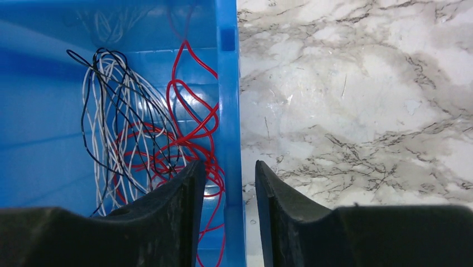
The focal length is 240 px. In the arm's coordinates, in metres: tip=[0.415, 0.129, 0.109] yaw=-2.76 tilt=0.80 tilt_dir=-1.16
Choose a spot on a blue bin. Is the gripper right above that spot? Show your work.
Blue bin: at (46, 163)
Where the gripper would land: (229, 165)
Gap right in the picture ≈ -0.130 m
Gap up in the picture ≈ -0.001 m
Picture right, in the arm's axes = (cos(yaw), sin(yaw)) = (cos(-2.76), sin(-2.76)) = (-0.928, -0.372)
Picture up, in the arm's axes = (-sin(yaw), cos(yaw)) = (0.372, -0.928)
Move = gap right * picture right + gap up * picture up = -0.130 * (-0.928, -0.372) + (-0.001) * (0.372, -0.928) = (0.120, 0.049) m
Target = tip + move = (0.415, 0.129) + (0.120, 0.049) = (0.535, 0.178) m
Length of the move = sqrt(0.120^2 + 0.049^2) = 0.130 m
Lined up (within 0.02 m)? 0.130 >= 0.02, so no
